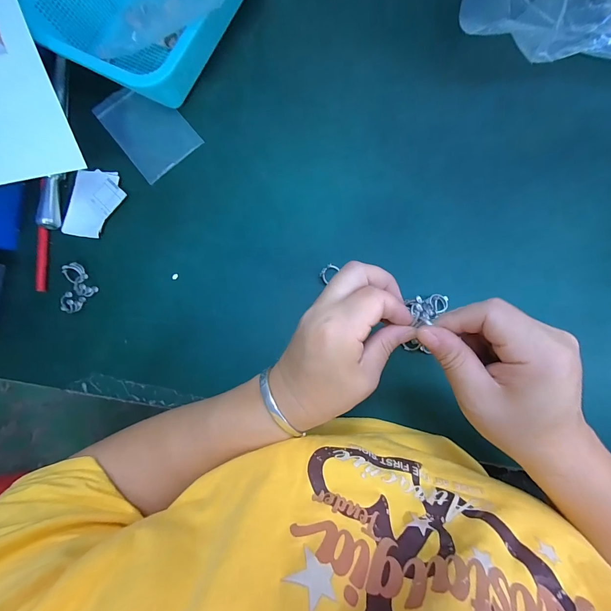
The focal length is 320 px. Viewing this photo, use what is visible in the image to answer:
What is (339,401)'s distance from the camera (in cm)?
20.2

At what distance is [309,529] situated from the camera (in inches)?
6.14

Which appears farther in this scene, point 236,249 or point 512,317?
point 236,249

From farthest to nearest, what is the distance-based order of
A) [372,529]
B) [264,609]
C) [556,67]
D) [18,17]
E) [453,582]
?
1. [556,67]
2. [18,17]
3. [372,529]
4. [453,582]
5. [264,609]

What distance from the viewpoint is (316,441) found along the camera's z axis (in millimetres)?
217

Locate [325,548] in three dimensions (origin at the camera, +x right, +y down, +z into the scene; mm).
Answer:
(9, 115, 149)

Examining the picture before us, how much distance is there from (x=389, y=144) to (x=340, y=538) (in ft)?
1.220

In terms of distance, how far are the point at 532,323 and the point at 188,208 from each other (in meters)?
0.339

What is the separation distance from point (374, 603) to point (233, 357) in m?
0.239

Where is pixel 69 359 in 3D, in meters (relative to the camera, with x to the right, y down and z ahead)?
(-0.267, 0.061, 0.357)

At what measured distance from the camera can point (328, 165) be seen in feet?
1.186

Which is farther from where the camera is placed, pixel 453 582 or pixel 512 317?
pixel 512 317

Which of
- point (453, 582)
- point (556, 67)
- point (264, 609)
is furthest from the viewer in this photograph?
point (556, 67)

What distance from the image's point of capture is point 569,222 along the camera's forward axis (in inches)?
13.19

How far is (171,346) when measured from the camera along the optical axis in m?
0.352

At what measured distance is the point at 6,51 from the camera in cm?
28.7

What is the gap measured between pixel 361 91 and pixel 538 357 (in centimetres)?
35.0

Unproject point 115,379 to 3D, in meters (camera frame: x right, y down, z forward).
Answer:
(-0.210, 0.081, 0.349)

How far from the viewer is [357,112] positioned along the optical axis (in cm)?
36.9

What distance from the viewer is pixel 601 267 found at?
12.69 inches

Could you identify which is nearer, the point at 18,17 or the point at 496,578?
the point at 496,578

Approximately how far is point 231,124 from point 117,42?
16.3cm

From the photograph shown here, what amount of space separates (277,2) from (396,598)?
559 millimetres
